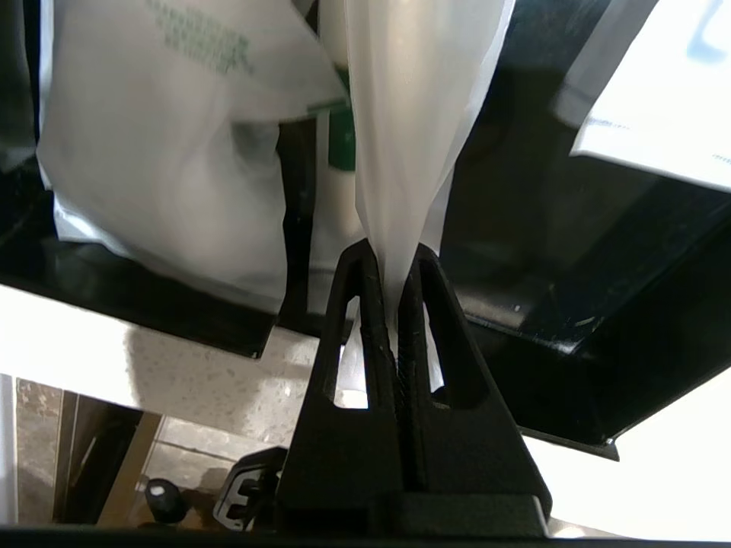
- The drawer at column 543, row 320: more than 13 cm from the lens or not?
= Yep.
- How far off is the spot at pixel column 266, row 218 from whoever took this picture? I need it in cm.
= 13.3
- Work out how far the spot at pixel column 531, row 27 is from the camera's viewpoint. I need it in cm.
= 12.5
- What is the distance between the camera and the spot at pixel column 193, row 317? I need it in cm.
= 13.7
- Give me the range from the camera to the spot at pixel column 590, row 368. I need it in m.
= 0.182
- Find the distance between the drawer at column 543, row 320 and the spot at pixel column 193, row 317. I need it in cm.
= 12.3
